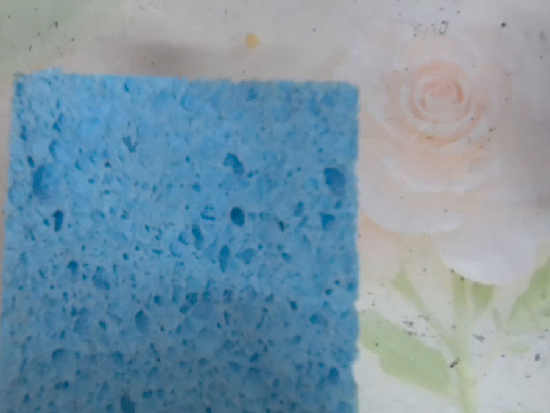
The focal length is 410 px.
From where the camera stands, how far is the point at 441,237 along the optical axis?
197mm

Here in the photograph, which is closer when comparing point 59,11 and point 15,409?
point 15,409

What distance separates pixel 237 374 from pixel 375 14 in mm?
179

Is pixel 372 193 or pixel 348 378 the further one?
pixel 372 193

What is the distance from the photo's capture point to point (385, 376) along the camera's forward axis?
0.18m

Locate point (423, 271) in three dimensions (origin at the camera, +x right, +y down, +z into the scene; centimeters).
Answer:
(5.9, 2.6, 19.1)

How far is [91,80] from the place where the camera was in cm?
8.3

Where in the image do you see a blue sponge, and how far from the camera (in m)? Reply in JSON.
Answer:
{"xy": [180, 301], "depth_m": 0.080}

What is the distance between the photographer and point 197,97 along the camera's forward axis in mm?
90

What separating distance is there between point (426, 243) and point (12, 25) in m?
0.20

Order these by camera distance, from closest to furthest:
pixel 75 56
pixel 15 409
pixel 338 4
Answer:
pixel 15 409 < pixel 75 56 < pixel 338 4

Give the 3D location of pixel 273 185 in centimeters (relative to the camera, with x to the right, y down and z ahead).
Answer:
(-0.1, -0.4, 9.1)

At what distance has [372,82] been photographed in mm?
203

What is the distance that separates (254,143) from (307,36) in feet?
0.40

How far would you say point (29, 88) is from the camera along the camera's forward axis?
3.09 inches

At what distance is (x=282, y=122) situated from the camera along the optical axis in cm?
9.4

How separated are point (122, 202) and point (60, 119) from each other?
0.02 metres

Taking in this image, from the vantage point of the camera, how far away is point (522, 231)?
210mm
